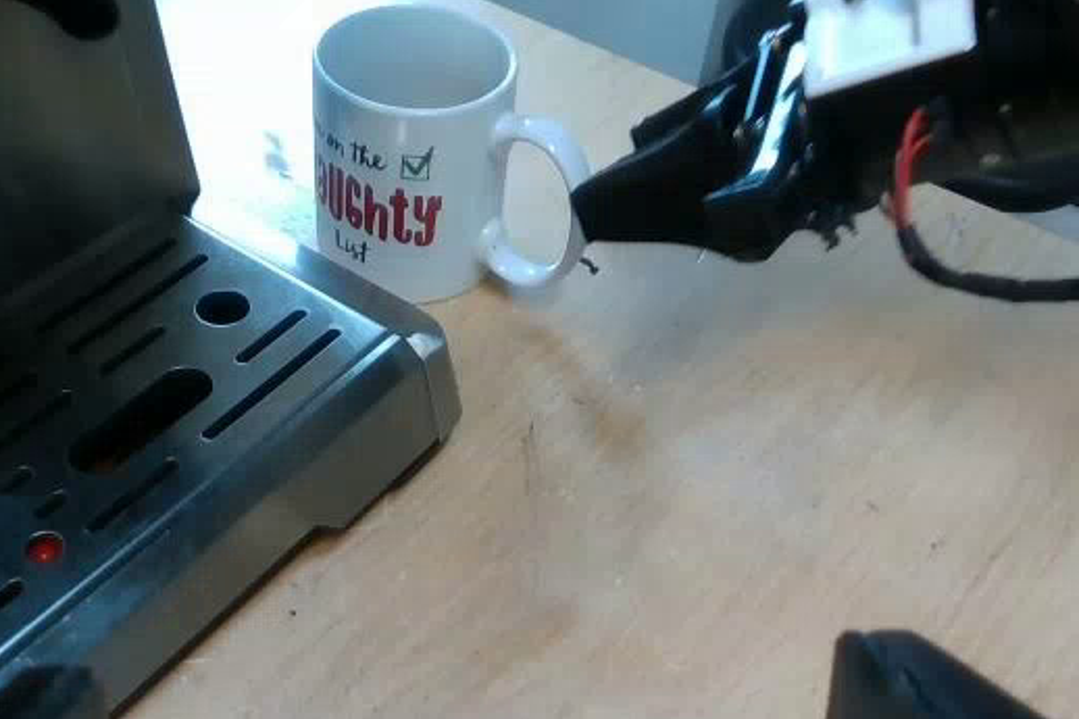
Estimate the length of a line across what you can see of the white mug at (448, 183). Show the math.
True size ≈ 11.7 cm
Edge pixels: (448, 7), (448, 296)
Size in the image = 296 − 7 = 289 px
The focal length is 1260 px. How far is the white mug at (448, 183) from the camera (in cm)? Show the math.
Distance = focal length × true size ÷ size in the image = 1260 × 11.7 ÷ 289 = 51.0 cm
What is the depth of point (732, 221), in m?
0.37
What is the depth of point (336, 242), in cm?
53.3
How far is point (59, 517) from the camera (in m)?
0.38
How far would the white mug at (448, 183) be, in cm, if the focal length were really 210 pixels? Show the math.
Distance = focal length × true size ÷ size in the image = 210 × 11.7 ÷ 289 = 8.5 cm
